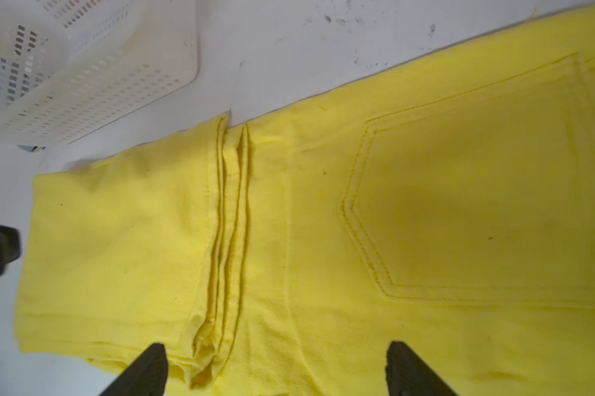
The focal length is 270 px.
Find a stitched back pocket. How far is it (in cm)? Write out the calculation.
Location: (481, 216)
Edge pixels: (455, 96), (504, 303)
Apparent span = √((504 − 455)² + (303 − 96)²) = 213 px
Physical span ≈ 12.4 cm
Depth = focal length × physical span ÷ apparent span = 270 × 12.4 ÷ 213 = 15.7 cm
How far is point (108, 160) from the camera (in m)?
0.332
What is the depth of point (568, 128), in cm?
15.1
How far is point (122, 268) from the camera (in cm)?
26.9
